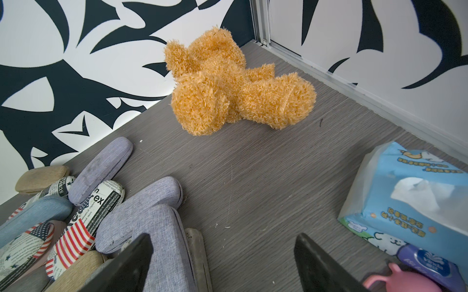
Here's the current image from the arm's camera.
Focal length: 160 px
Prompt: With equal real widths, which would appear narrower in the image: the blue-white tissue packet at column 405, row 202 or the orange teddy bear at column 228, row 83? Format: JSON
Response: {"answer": "the orange teddy bear"}

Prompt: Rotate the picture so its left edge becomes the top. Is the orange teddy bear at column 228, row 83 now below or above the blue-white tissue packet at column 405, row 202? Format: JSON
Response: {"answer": "above"}

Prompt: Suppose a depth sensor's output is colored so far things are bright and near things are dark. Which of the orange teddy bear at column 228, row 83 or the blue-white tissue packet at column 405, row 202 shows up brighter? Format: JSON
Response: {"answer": "the orange teddy bear"}

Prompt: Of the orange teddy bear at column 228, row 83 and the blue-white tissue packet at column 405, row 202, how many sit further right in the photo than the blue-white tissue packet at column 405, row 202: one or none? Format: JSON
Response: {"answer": "none"}

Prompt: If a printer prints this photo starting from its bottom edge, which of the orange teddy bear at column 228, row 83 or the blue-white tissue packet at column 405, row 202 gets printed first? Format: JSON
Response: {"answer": "the blue-white tissue packet"}

